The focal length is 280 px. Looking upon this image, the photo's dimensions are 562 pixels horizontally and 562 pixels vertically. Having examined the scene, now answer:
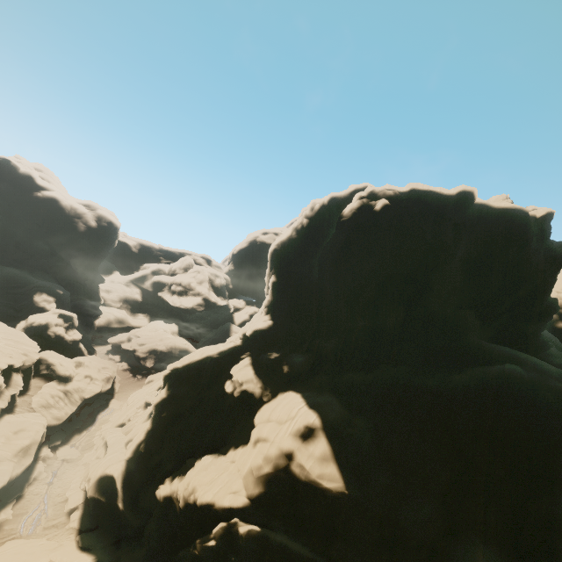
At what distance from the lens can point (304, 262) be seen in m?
35.0

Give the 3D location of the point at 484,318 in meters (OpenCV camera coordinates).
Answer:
(23.03, 4.23, 31.83)

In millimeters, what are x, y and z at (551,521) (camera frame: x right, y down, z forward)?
(18243, 16226, 18984)

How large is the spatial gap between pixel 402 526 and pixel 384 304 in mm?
19155

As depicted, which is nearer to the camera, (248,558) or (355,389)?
(248,558)

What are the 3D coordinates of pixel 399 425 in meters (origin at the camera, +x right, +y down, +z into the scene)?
(10.60, 12.96, 25.22)

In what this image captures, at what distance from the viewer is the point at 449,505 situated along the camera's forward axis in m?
21.7

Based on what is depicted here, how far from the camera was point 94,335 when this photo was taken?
7425 cm

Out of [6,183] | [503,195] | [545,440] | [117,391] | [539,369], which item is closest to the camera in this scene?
[545,440]

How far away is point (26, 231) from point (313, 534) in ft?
260

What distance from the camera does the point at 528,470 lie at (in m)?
22.2

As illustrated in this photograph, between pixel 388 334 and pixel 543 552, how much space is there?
18.9 m

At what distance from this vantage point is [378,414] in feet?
85.4

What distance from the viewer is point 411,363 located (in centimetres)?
3078

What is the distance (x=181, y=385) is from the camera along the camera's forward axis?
32625 millimetres

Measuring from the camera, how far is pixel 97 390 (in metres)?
46.1

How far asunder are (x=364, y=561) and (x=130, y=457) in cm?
2502

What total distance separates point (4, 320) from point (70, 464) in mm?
31153

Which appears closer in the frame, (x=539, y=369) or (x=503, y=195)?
(x=539, y=369)

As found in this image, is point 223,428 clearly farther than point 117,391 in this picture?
No

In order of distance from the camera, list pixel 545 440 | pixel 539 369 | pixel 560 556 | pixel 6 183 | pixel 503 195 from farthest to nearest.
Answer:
pixel 6 183 > pixel 503 195 > pixel 539 369 > pixel 545 440 > pixel 560 556

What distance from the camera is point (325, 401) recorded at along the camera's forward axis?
2672 cm

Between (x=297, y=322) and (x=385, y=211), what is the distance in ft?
53.7
